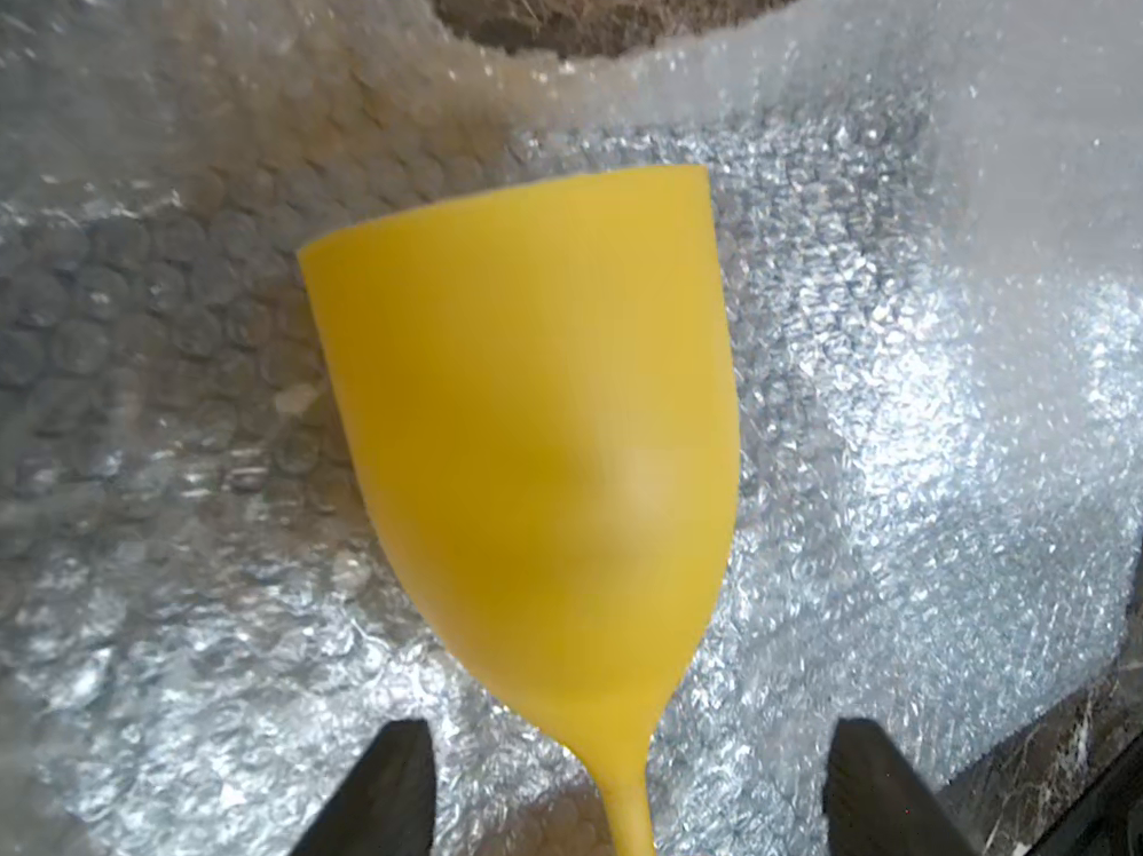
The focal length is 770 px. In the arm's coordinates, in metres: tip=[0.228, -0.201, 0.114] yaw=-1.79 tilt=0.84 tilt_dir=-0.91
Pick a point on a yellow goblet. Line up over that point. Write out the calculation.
Yellow goblet: at (519, 316)
Going straight down, the gripper lands at: (459, 666)
Gap right in the image ≈ -0.003 m
Gap up in the image ≈ 0.055 m
Image right, in the arm's axes = (cos(yaw), sin(yaw)) = (cos(-1.79), sin(-1.79)) = (-0.217, -0.976)
Image up, in the arm's axes = (-sin(yaw), cos(yaw)) = (0.976, -0.217)
Move = gap right * image right + gap up * image up = -0.003 * (-0.217, -0.976) + 0.055 * (0.976, -0.217) = (0.054, -0.009) m
Target = tip + move = (0.228, -0.201) + (0.054, -0.009) = (0.282, -0.210) m
Distance to move = sqrt(0.054^2 + (-0.009)^2) = 0.055 m
Already lined up (within 0.02 m)? 0.055 >= 0.02, so no
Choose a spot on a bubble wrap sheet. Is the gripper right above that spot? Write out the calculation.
Bubble wrap sheet: at (123, 73)
Going straight down, the gripper lands at: (459, 666)
Gap right in the image ≈ -0.056 m
Gap up in the image ≈ 0.107 m
Image right, in the arm's axes = (cos(yaw), sin(yaw)) = (cos(-1.79), sin(-1.79)) = (-0.217, -0.976)
Image up, in the arm's axes = (-sin(yaw), cos(yaw)) = (0.976, -0.217)
Move = gap right * image right + gap up * image up = -0.056 * (-0.217, -0.976) + 0.107 * (0.976, -0.217) = (0.117, 0.031) m
Target = tip + move = (0.228, -0.201) + (0.117, 0.031) = (0.345, -0.170) m
Distance to move = sqrt(0.117^2 + 0.031^2) = 0.121 m
Lined up (within 0.02 m)? 0.121 >= 0.02, so no
